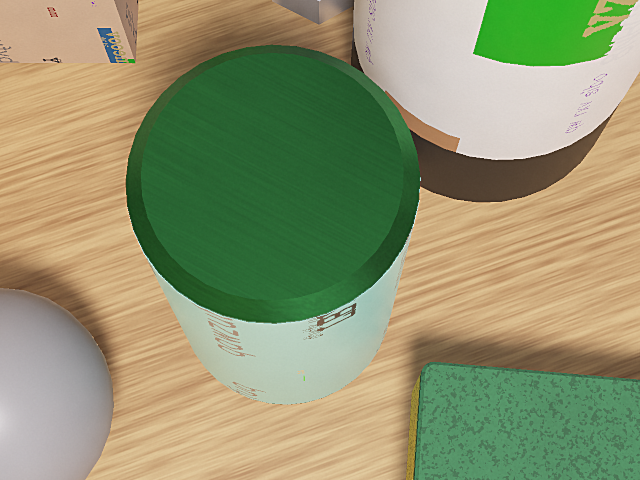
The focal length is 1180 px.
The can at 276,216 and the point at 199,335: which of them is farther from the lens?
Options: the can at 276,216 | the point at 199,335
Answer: the point at 199,335
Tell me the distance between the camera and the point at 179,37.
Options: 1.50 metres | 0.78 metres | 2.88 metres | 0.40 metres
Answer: 0.40 metres
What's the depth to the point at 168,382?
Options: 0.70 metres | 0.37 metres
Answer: 0.37 metres
